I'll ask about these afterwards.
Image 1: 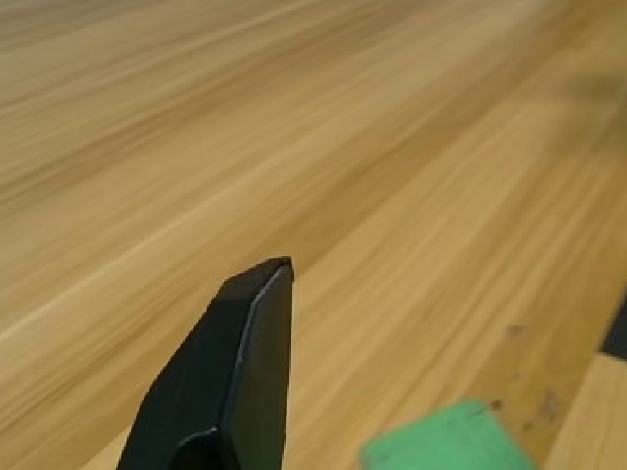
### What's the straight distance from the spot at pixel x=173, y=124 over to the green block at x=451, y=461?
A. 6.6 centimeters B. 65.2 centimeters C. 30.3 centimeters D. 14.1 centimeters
C. 30.3 centimeters

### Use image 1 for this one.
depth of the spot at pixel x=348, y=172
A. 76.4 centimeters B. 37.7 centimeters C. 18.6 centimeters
B. 37.7 centimeters

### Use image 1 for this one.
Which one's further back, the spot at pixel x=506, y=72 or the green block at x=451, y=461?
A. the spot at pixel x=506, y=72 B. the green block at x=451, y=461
A. the spot at pixel x=506, y=72

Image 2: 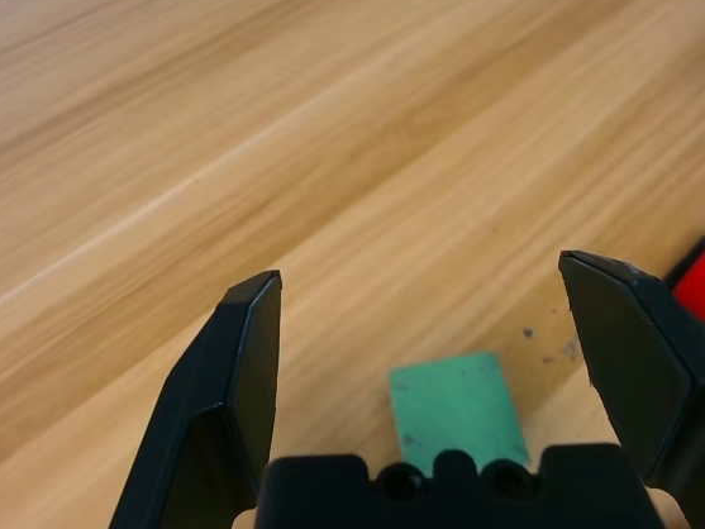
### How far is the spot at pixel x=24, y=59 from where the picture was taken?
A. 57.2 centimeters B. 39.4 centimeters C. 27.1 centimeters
B. 39.4 centimeters

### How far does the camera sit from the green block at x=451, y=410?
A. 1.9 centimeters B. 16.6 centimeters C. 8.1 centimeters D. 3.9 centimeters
B. 16.6 centimeters

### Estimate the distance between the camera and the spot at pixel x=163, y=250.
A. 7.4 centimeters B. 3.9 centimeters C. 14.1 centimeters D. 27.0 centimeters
D. 27.0 centimeters

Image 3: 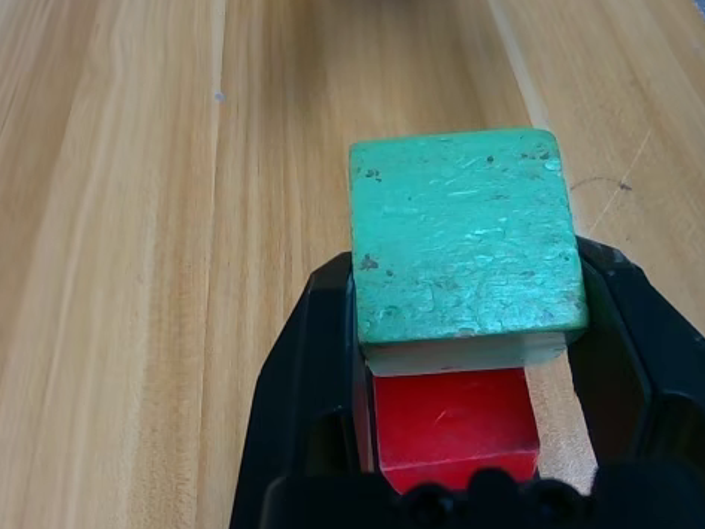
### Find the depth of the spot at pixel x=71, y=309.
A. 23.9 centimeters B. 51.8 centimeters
A. 23.9 centimeters

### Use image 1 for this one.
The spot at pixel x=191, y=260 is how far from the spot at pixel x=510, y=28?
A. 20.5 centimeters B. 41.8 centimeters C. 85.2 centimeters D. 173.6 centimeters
B. 41.8 centimeters

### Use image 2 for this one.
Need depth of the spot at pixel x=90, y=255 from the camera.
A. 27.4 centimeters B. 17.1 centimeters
A. 27.4 centimeters

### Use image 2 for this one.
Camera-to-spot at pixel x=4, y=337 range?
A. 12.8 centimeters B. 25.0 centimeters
B. 25.0 centimeters

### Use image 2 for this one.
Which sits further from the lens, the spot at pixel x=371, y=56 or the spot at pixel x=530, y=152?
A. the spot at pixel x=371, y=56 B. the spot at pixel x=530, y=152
A. the spot at pixel x=371, y=56

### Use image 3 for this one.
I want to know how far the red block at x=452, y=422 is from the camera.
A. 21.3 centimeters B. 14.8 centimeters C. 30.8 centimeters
B. 14.8 centimeters

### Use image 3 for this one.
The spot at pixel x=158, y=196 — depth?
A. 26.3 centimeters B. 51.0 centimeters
A. 26.3 centimeters

